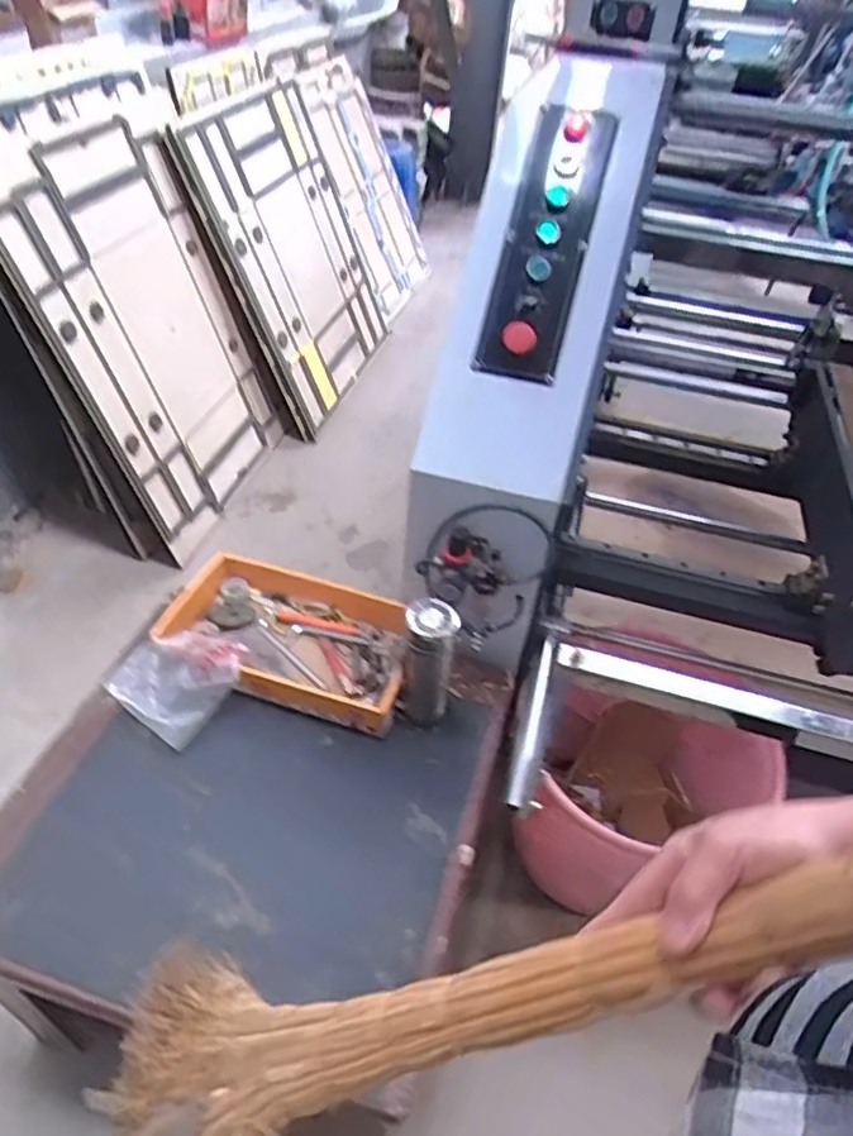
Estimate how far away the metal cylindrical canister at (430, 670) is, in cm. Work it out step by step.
Endpoints: (433, 598), (425, 727)
True span ≈ 19.3 cm
Span in the image = √((433 - 425)² + (727 - 598)²) = 129 px
Focal length ≈ 720 px
Depth = focal length × true span / span in the image = 720 × 19.3 / 129 = 107.7 cm
